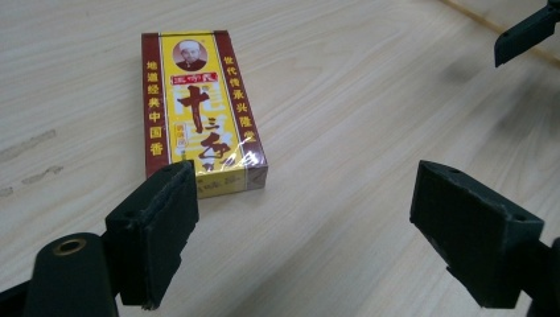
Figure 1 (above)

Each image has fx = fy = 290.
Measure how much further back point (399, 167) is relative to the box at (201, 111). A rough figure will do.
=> 1 in.
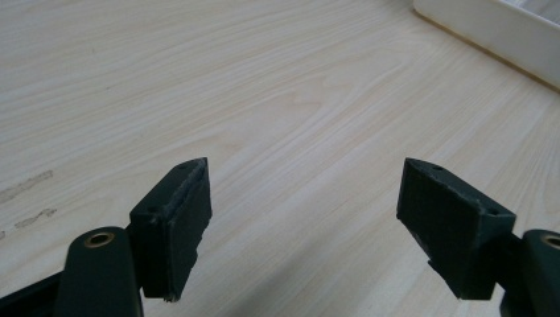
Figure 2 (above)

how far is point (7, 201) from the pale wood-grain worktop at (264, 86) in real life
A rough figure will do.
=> 7 in.
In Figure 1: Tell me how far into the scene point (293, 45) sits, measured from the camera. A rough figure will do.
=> 10 in.
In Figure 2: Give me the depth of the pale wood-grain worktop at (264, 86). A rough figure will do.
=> 10 in.
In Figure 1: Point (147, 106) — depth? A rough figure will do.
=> 6 in.
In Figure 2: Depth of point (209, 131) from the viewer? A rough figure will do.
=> 8 in.
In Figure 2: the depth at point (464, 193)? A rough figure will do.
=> 3 in.
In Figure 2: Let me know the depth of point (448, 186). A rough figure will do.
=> 3 in.
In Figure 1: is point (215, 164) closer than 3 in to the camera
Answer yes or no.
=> No.
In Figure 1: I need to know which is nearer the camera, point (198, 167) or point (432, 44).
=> Point (198, 167).
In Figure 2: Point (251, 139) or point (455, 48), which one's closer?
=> Point (251, 139).
